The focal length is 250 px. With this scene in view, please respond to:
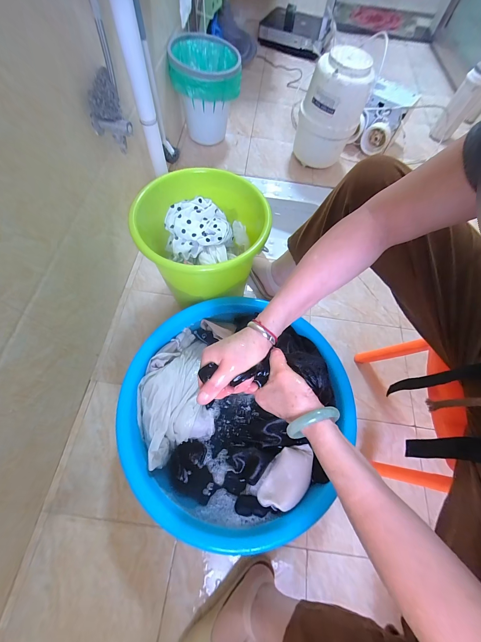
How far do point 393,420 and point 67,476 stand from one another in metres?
0.856

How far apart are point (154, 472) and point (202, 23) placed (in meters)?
1.577

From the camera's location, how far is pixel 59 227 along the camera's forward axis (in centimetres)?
49.9

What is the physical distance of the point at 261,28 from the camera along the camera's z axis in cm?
149.8

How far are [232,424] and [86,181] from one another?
0.635m

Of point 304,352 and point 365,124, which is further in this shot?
point 365,124

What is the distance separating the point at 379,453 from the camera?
2.142 feet

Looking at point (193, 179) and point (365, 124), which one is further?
point (365, 124)

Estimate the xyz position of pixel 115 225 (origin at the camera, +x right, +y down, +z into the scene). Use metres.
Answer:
(-0.358, -0.274, 0.705)

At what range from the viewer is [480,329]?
38.3 centimetres

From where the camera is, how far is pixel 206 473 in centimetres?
49.8

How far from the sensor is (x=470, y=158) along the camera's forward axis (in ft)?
0.735

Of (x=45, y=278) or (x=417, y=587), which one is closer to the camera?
(x=417, y=587)

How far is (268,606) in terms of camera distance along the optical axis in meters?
0.437

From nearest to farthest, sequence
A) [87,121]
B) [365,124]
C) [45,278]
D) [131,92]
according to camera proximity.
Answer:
[45,278] → [87,121] → [131,92] → [365,124]

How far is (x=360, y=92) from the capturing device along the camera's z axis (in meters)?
0.887

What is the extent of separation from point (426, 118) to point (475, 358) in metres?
1.526

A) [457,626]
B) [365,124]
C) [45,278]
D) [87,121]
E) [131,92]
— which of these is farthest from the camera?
[365,124]

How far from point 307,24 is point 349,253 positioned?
7.118 feet

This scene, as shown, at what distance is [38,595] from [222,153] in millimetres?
1498

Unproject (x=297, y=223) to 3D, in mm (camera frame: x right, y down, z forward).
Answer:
(256, -441, 1115)

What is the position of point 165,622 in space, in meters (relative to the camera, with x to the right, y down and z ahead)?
(-0.156, 0.626, 0.513)

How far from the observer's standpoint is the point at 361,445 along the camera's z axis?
2.171ft
